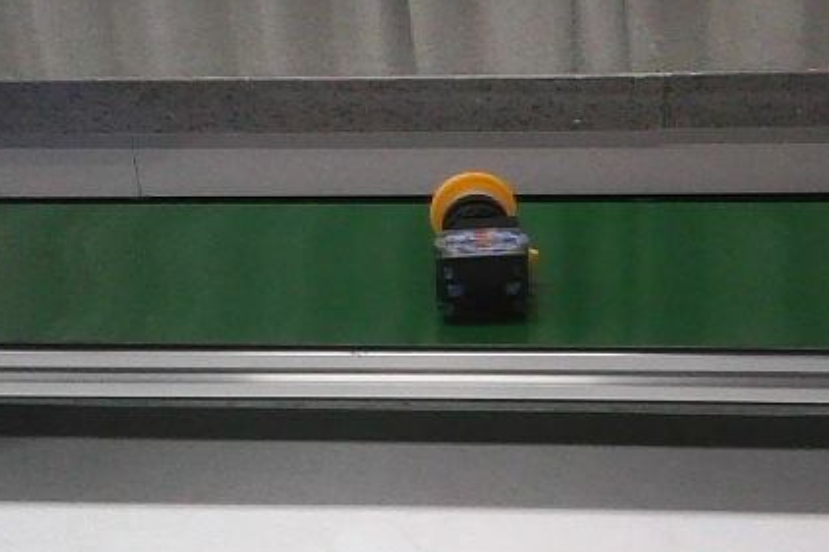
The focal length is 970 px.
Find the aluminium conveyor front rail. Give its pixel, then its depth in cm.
(199, 378), 36.9 cm
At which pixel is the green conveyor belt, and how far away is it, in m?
(199, 276), 0.419 m
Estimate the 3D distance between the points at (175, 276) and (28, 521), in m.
0.114
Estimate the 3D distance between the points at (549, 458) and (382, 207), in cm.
15.8
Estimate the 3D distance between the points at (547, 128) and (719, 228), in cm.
24.8
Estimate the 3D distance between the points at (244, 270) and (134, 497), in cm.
10.4
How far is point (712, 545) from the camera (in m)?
0.356
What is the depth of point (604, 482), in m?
0.392
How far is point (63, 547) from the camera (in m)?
0.360
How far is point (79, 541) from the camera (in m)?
0.364
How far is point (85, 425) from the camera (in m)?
0.437
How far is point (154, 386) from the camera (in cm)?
37.2
